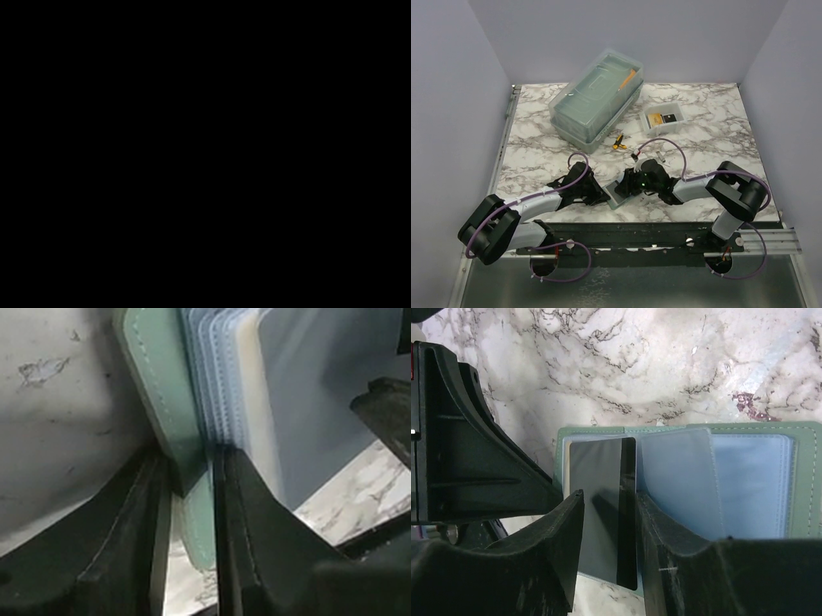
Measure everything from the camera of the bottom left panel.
1. Which is the more distant of the grey sheet at 319,366 and the spot at pixel 82,543?
grey sheet at 319,366
2. Does the spot at pixel 38,471 or the spot at pixel 390,313 sit farther from the camera?
spot at pixel 390,313
3. is the spot at pixel 175,398 behind the spot at pixel 312,462 depth-wise
No
4. How far away does the spot at pixel 48,372 sit from the point where this was shot? Answer in millimeters. Just the number.
114
